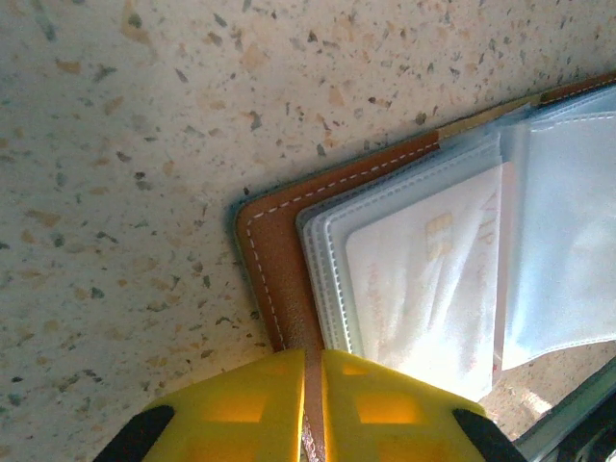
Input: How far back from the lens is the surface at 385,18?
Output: about 0.082 metres
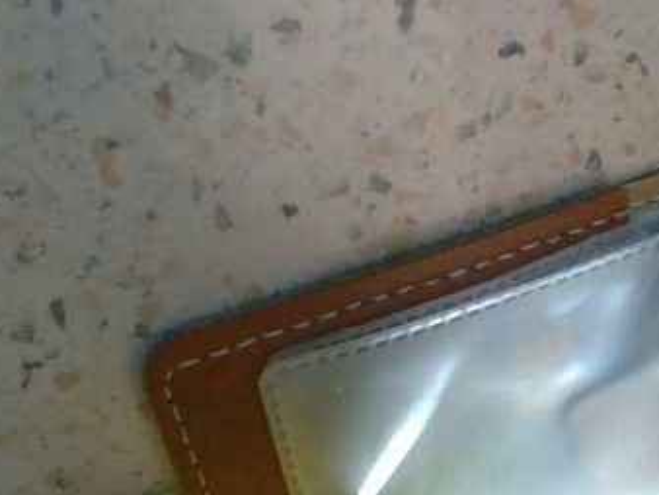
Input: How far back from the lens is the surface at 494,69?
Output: about 0.081 metres
